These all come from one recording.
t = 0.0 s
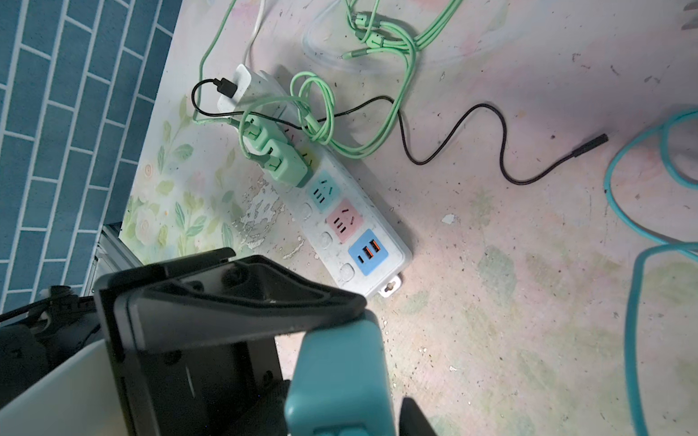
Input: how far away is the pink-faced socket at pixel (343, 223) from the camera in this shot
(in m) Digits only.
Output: 0.325
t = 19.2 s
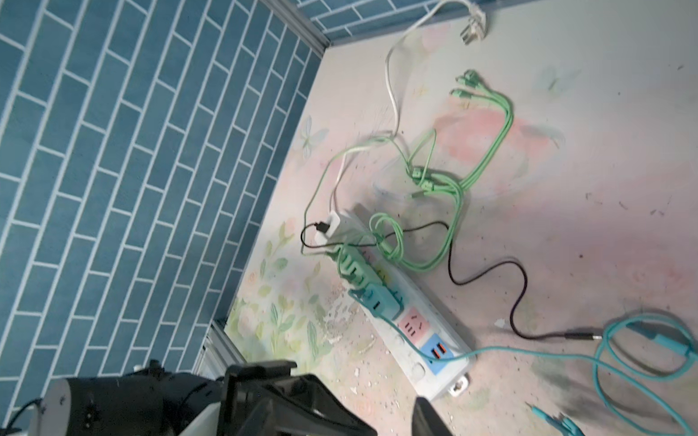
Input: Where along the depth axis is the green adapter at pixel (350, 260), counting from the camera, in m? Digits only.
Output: 0.431
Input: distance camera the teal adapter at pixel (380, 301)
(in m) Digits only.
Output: 0.383
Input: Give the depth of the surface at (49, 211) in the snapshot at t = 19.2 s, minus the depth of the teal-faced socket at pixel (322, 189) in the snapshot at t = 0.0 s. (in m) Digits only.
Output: 0.178
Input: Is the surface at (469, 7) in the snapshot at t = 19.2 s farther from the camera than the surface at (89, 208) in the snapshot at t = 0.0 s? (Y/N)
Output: N
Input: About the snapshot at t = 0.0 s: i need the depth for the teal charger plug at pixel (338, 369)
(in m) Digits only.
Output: 0.077
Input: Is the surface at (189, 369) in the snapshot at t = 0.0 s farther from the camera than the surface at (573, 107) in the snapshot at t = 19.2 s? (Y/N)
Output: N
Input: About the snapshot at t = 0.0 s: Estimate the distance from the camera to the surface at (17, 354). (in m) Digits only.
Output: 0.133
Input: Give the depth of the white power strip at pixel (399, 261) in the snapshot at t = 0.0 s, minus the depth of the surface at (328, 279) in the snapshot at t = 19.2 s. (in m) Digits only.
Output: -0.260
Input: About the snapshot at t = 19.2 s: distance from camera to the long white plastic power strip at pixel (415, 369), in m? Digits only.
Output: 0.371
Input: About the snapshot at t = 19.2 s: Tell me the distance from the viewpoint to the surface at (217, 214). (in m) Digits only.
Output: 0.729
